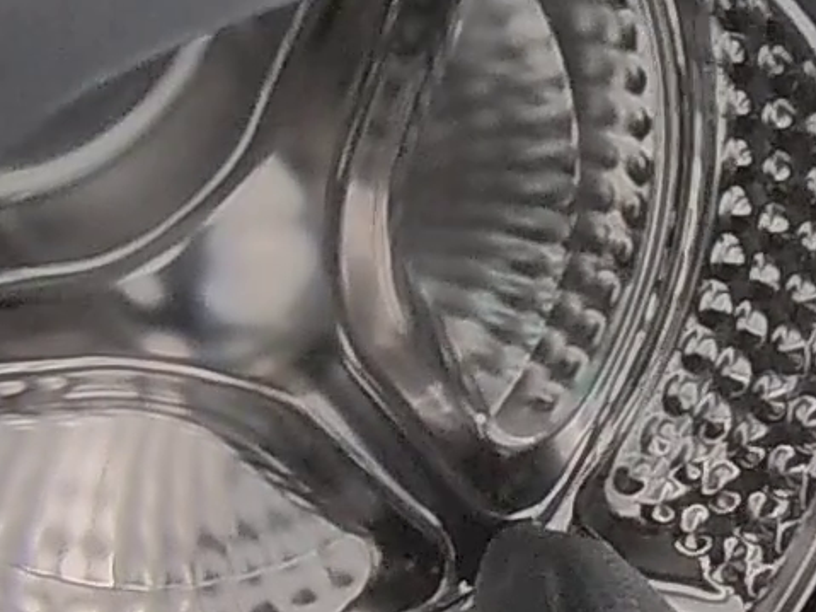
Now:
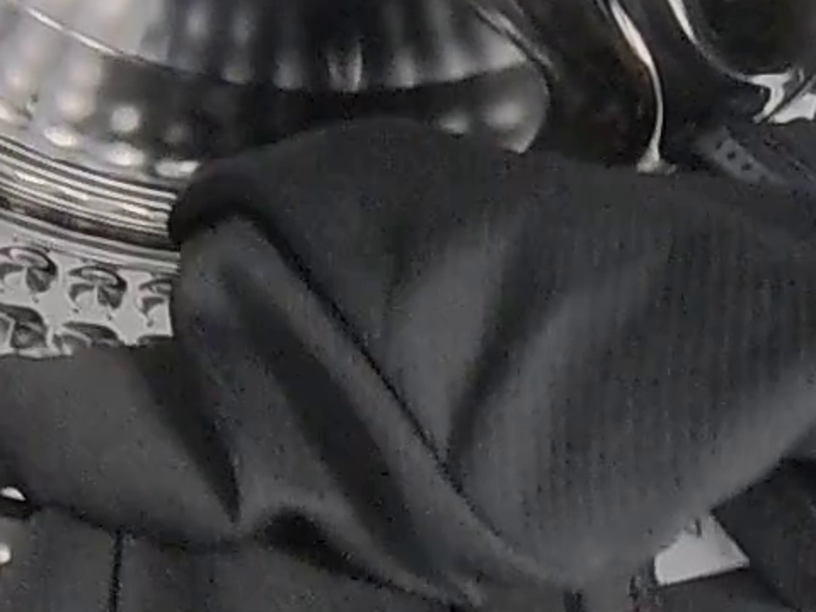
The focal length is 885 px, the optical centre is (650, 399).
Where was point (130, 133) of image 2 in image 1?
out of view
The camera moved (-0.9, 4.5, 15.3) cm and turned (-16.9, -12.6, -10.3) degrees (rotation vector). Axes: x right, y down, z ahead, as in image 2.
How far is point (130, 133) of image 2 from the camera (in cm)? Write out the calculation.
Same point in image 1: out of view, so can't triangulate
Depth by eye ≈ 28.8 cm
